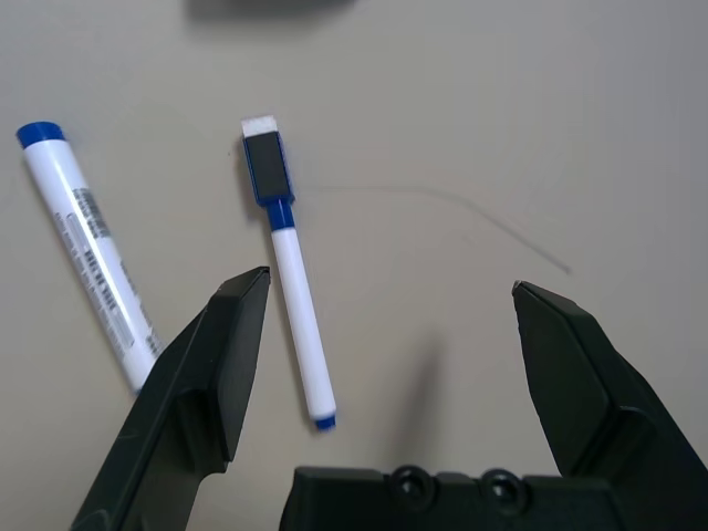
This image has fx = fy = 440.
**How far off is the surface at x=503, y=457 from whoever took this picture? I need it in cm. A rough figure will do.**
17

**Could you estimate how far the surface at x=65, y=340 is from the camera? I need it in cm. A rough figure will do.**
17

**Can you tell how far the surface at x=299, y=114 is from the camera? I need it in cm. A rough figure will do.**
17

**How far is the surface at x=454, y=116 away from the surface at x=153, y=314? I need it in cm. A rough figure will do.**
14

**Could you estimate how far the surface at x=153, y=314 is from the camera? I need it in cm. A rough figure will do.**
16

**What's the as-the-crow-flies distance from the surface at x=309, y=24 to the surface at x=65, y=340? I need it in cm. A rough figure will do.**
15

